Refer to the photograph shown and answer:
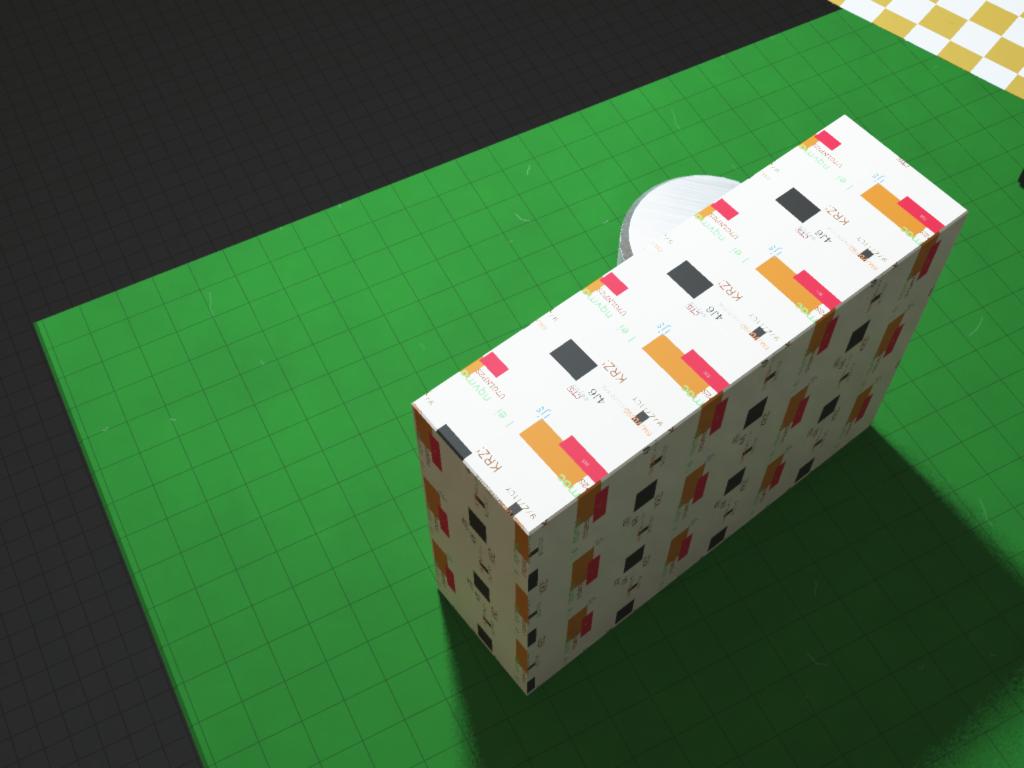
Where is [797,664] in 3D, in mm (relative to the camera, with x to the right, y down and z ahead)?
(122, 120, 548)

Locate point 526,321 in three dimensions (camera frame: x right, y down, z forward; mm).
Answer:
(7, -31, 643)

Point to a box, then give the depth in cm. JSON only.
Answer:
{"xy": [676, 396], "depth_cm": 43.4}

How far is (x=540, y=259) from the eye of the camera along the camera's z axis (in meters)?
0.663

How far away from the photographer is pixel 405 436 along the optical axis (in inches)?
23.95

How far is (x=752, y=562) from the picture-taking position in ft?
1.880

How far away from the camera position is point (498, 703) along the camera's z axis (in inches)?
21.25

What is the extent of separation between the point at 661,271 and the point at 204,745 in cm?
27.1

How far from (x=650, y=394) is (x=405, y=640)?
0.186 meters

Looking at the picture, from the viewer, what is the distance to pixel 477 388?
436mm

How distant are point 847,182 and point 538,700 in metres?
0.245

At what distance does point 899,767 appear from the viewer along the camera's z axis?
525mm

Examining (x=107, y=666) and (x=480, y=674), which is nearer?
(x=480, y=674)

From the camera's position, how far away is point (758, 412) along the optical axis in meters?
0.477

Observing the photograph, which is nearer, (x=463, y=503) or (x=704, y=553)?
(x=463, y=503)

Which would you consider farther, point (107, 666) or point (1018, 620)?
point (107, 666)

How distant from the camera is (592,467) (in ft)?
1.377

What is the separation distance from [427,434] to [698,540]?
0.162 meters
